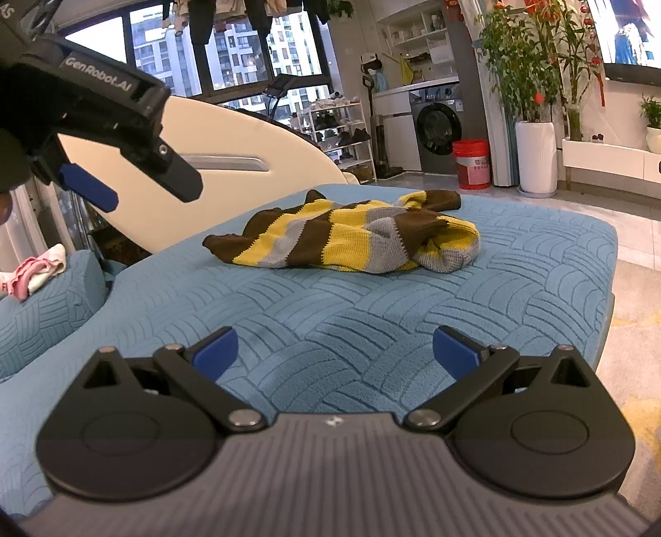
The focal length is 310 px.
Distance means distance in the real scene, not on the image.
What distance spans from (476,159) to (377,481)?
2327 mm

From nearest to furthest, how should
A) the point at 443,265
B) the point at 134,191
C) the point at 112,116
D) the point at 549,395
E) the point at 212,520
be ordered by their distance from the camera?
the point at 212,520, the point at 549,395, the point at 112,116, the point at 443,265, the point at 134,191

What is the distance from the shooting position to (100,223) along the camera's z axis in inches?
58.90

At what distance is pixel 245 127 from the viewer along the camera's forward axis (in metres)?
0.919

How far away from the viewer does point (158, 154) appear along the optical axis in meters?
0.114

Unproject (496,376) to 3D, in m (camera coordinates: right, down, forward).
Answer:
(0.043, 0.028, 0.072)

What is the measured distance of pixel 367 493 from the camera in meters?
0.039

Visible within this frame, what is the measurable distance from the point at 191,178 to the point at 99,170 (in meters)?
0.915

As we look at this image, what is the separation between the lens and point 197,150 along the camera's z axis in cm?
85.3

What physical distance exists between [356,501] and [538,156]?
216.1 cm

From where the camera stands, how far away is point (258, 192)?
3.248 feet

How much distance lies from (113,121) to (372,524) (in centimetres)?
14.4

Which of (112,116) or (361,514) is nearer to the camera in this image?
(361,514)

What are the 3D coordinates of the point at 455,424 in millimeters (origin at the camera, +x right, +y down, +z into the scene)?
(27, 35, 60)

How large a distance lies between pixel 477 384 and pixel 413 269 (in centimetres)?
32.5

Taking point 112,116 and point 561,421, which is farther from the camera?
point 112,116

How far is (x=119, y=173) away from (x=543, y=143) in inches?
87.18

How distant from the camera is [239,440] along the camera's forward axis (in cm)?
5.0

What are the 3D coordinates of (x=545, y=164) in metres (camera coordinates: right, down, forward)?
(1.367, -0.721, 1.569)

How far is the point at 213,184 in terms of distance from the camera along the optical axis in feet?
2.969

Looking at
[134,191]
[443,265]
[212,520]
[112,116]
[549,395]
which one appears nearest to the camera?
[212,520]

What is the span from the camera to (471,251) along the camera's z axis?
0.366 meters

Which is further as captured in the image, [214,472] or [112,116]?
[112,116]
